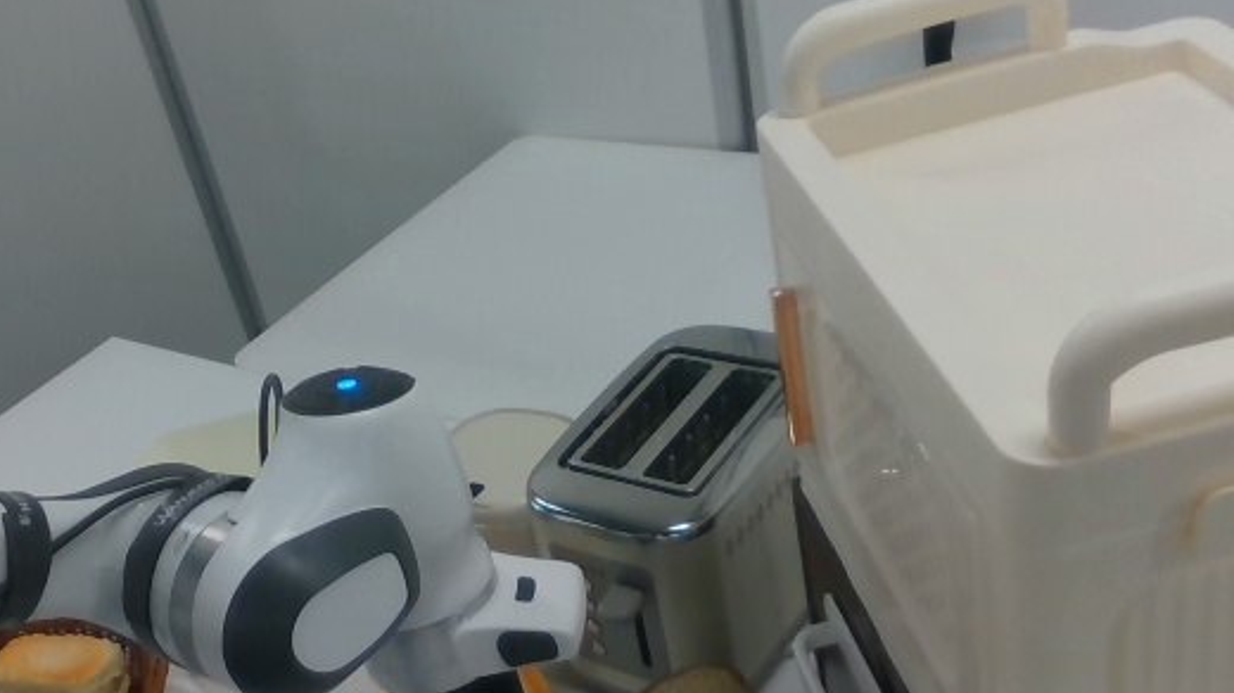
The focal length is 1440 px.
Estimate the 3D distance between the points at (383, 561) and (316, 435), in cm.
7.0
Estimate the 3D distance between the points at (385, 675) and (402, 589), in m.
0.090
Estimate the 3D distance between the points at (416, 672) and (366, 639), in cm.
8.0
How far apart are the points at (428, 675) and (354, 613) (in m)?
0.097
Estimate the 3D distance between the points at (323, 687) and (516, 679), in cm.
15.9
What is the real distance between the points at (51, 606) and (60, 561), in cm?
2.4
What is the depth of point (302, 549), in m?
0.685
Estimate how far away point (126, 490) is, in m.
0.759
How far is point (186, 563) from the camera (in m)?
0.699
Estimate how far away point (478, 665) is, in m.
0.776
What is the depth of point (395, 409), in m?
0.716
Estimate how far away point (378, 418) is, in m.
0.710
